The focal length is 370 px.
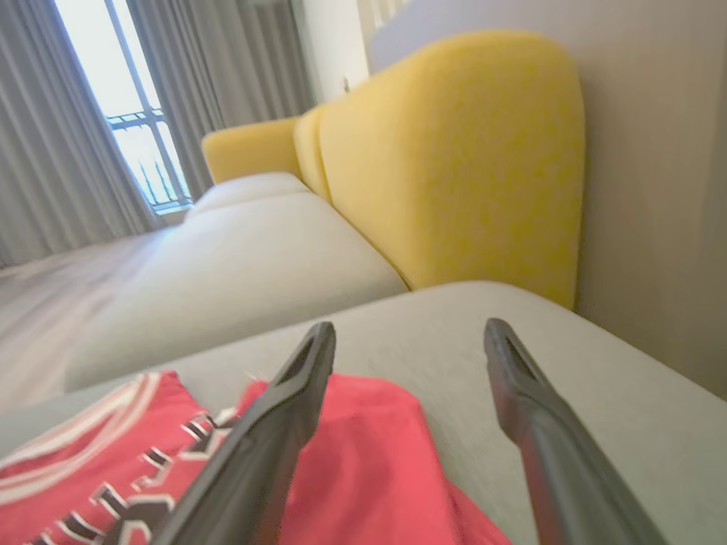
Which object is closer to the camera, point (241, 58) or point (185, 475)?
point (185, 475)

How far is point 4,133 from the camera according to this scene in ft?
10.051

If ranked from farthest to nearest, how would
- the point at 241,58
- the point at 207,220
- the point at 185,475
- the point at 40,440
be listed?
the point at 241,58, the point at 207,220, the point at 40,440, the point at 185,475

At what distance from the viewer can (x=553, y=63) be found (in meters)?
0.543

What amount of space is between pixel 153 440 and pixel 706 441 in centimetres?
36.5

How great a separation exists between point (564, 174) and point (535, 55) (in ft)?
0.592

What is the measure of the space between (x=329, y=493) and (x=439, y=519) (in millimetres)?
62

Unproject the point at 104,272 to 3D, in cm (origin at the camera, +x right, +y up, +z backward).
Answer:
(-157.8, -0.8, -244.0)

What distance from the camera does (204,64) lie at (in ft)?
10.555

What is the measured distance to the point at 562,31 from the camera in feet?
2.003

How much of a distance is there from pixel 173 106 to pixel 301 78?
1057mm

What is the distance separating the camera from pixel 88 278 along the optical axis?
2.374m

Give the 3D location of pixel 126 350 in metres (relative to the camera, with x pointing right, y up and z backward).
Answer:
(-0.350, -0.117, -0.580)

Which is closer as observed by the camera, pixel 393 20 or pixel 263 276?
pixel 263 276

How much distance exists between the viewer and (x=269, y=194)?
172.8cm

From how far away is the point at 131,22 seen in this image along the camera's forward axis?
3.149m

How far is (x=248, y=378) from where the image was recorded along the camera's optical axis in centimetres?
35.5

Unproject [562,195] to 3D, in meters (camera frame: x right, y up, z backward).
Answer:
(0.331, 0.129, -0.599)

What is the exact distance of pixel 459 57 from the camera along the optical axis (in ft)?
1.730

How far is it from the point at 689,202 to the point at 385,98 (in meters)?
0.483

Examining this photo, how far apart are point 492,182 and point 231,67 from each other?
3.337m

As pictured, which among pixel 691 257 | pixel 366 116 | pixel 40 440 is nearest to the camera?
pixel 40 440

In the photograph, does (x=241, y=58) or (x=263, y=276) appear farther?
(x=241, y=58)
